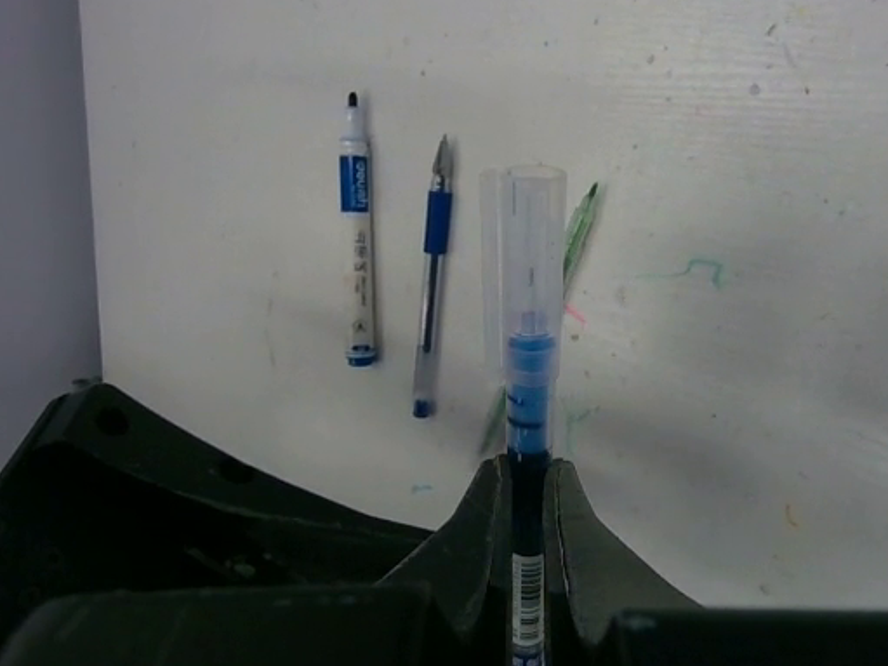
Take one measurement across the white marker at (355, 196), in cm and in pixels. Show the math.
Physical size ≈ 13.7 cm
Endpoints: (352, 93), (361, 365)
Apparent size = √((361 − 352)² + (365 − 93)²) = 272 px
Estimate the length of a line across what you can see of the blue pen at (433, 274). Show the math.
Physical size ≈ 13.6 cm
Endpoints: (423, 416), (444, 137)
Apparent size = √((444 − 423)² + (416 − 137)²) = 280 px
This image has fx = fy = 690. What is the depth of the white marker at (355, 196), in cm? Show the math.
Depth = focal length × physical size ÷ apparent size = 690 × 13.7 ÷ 272 = 34.8 cm
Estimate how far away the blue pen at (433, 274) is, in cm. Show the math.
Depth = focal length × physical size ÷ apparent size = 690 × 13.6 ÷ 280 = 33.5 cm
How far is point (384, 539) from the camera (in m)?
0.186
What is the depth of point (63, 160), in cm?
56.7
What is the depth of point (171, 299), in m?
0.503
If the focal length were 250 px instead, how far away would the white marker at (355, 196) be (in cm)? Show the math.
Depth = focal length × physical size ÷ apparent size = 250 × 13.7 ÷ 272 = 12.6 cm
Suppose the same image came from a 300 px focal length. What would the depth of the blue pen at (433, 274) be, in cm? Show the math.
Depth = focal length × physical size ÷ apparent size = 300 × 13.6 ÷ 280 = 14.6 cm
